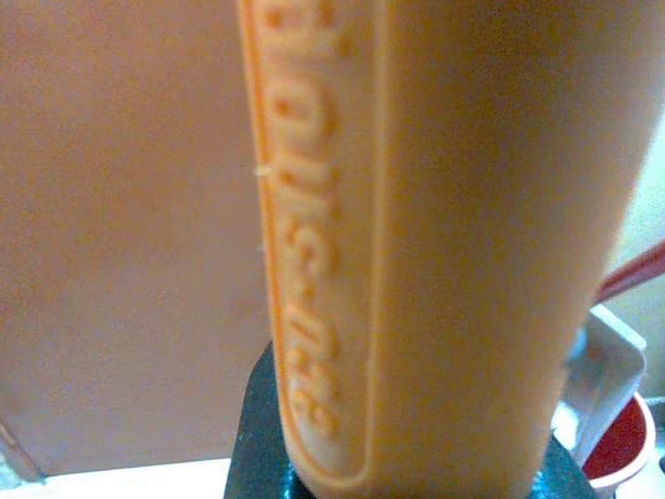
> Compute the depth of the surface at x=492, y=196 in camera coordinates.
Maybe 1.8 in.
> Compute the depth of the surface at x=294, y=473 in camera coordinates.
Maybe 2.8 in.
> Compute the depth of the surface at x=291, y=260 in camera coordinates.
Maybe 2.4 in.
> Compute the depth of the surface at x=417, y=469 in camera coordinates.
Maybe 2.5 in.
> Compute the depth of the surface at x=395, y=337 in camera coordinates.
Maybe 2.2 in.
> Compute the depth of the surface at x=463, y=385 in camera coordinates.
Maybe 2.2 in.
